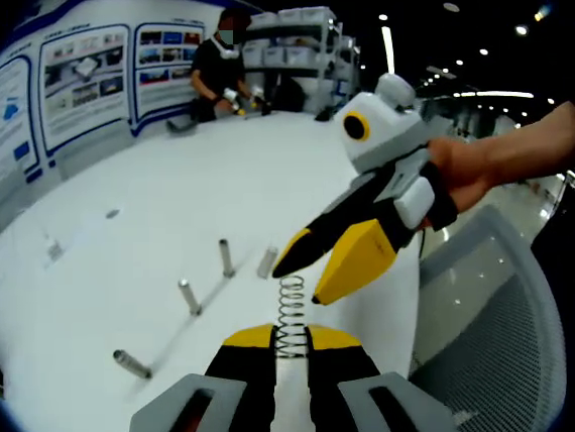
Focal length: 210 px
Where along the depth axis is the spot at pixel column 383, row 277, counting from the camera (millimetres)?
285

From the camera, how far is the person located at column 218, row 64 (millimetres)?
1108

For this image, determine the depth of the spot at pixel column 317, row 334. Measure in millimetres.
91

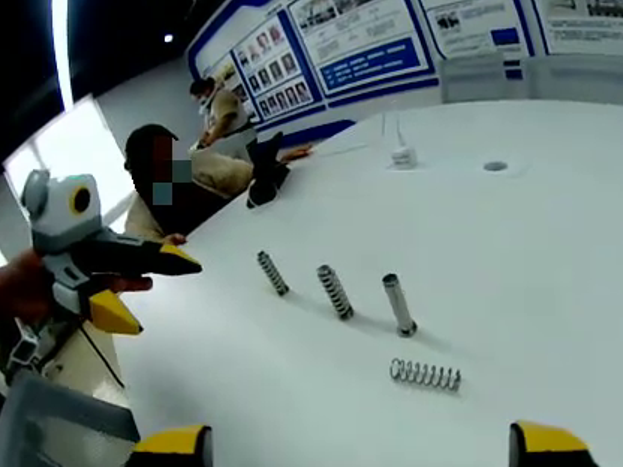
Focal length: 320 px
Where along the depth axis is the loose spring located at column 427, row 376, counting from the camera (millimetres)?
196

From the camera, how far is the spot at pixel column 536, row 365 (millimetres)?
159

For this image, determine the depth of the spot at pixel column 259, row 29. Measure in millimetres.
2862

